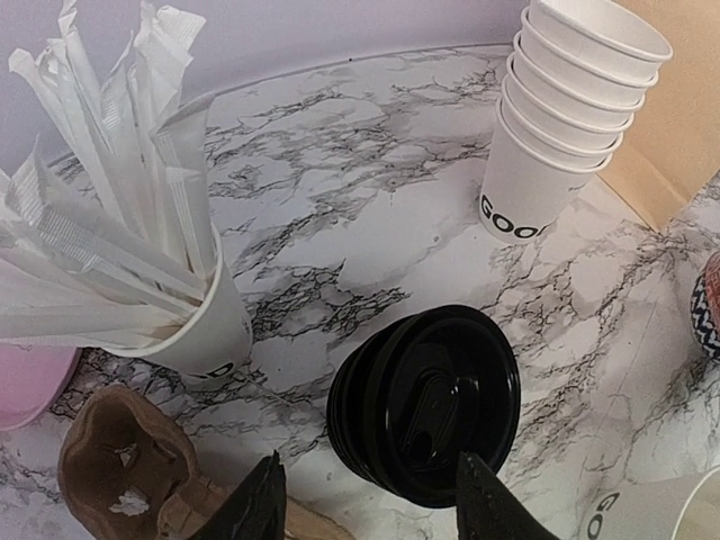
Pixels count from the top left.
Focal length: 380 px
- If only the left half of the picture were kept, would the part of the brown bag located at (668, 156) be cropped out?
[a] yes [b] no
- [a]
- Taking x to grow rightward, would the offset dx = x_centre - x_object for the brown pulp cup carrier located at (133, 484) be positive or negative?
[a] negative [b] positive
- [b]
